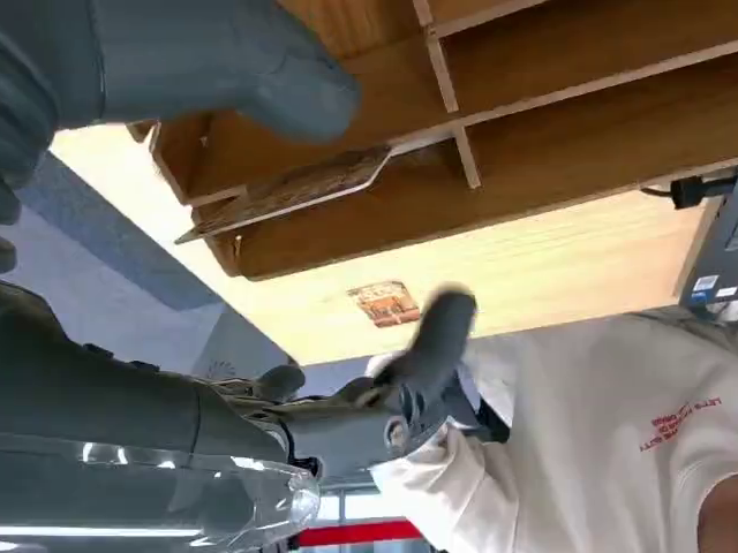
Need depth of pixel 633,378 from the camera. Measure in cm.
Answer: Approximately 69.3 cm.
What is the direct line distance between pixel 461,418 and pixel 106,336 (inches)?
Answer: Around 72.6 in, point to point.
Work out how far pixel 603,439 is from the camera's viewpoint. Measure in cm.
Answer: Close to 65.6 cm.
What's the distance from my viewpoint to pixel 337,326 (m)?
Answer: Roughly 0.548 m from the viewpoint.
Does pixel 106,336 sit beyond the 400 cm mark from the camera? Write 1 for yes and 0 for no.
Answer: 0
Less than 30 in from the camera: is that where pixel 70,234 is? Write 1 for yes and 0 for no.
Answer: 0
